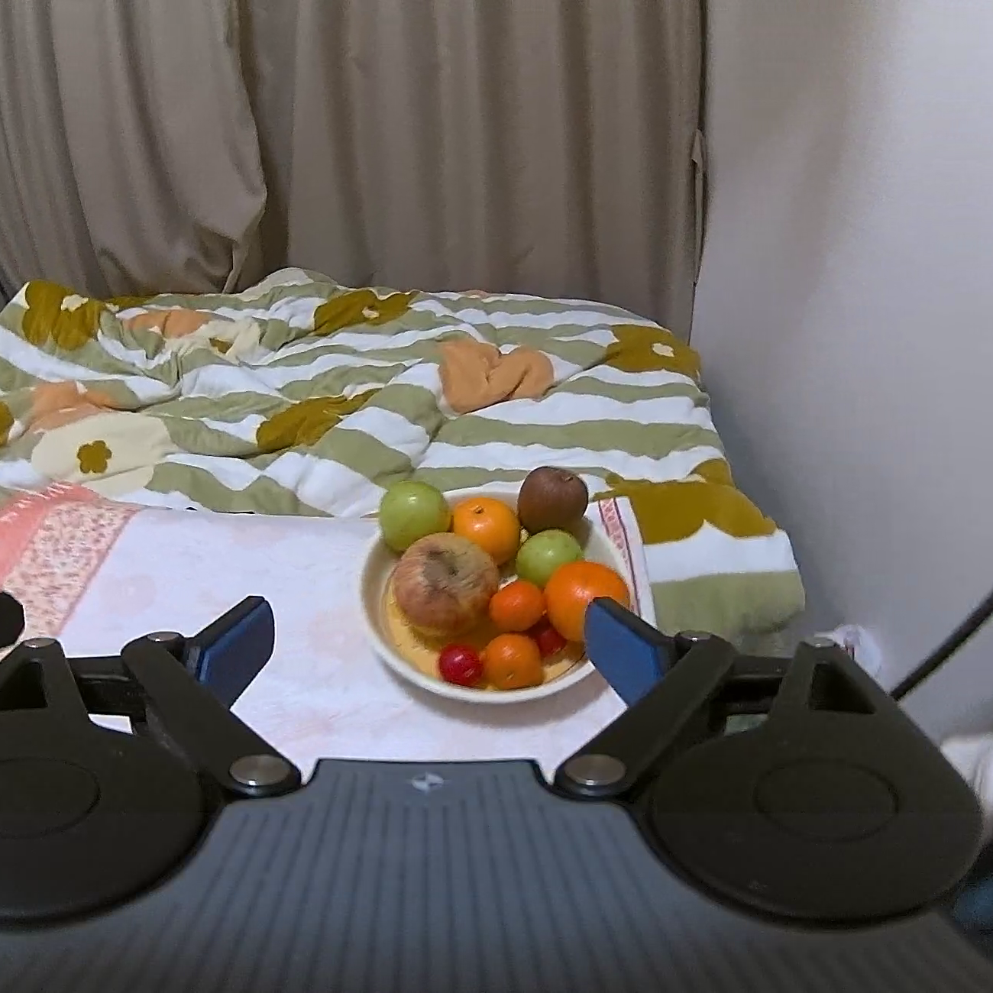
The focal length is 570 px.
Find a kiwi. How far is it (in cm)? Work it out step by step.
Pixel: (551, 494)
Edge pixels: (517, 502), (588, 494)
Span in pixels = √((588 − 517)² + (502 − 494)²) = 71 px
Real span ≈ 5.5 cm
Distance = focal length × real span / span in pixels = 570 × 5.5 / 71 = 44.2 cm
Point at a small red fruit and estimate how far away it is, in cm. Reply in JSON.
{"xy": [461, 667], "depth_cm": 35.0}
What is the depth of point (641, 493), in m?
0.663
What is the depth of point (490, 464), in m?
0.864
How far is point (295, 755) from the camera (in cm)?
33.1
